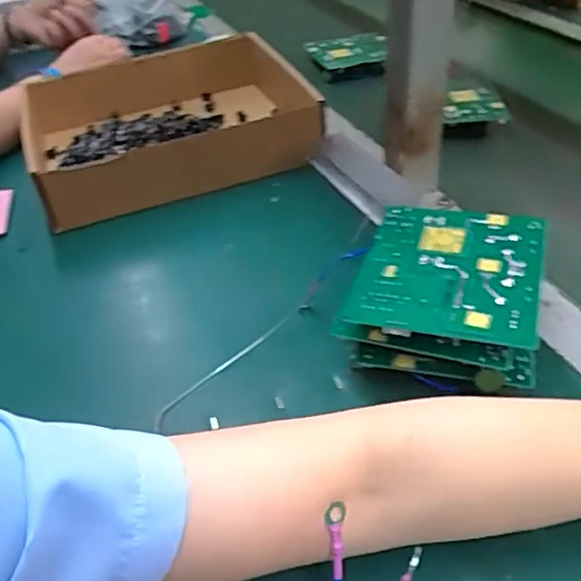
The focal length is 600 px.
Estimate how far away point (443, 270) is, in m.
0.40
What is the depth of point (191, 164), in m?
0.65
